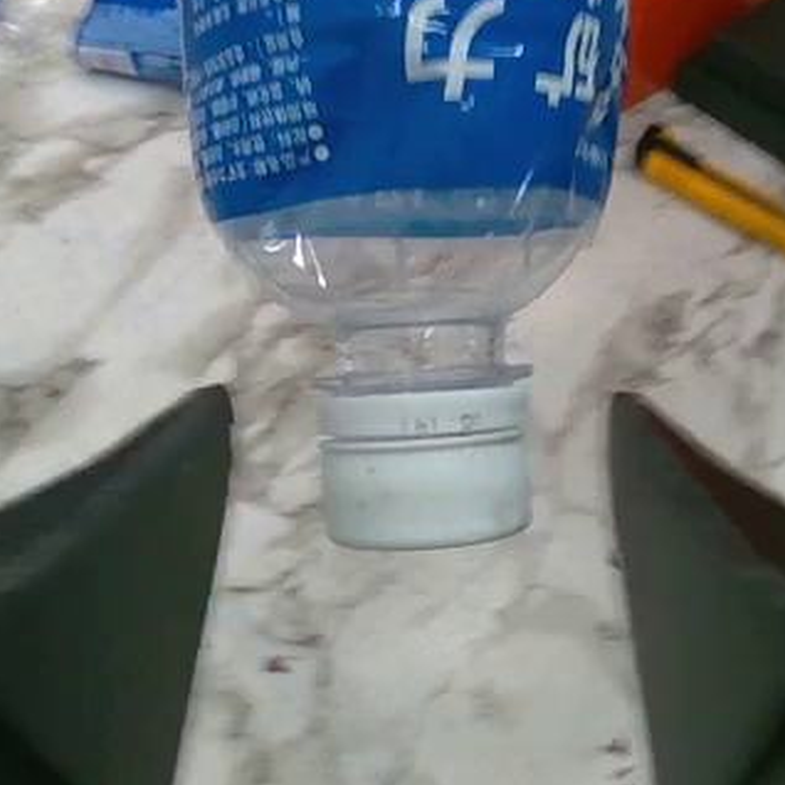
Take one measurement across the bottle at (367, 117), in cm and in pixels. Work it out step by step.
True span ~ 5.5 cm
Opposite edges: (191, 117), (615, 117)
Span in the image = 615 - 191 = 424 px
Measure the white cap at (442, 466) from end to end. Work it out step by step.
True span ~ 2.7 cm
Opposite edges: (321, 474), (526, 461)
Span in the image = sqrt((526 - 321)**2 + (474 - 461)**2) = 205 px
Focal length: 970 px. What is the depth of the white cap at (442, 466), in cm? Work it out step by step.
Depth = focal length * true span / span in the image = 970 * 2.7 / 205 = 12.8 cm
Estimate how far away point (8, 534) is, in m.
0.089
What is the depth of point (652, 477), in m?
0.111
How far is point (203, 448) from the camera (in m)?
0.119
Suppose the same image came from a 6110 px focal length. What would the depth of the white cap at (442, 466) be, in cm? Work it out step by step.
Depth = focal length * true span / span in the image = 6110 * 2.7 / 205 = 80.5 cm
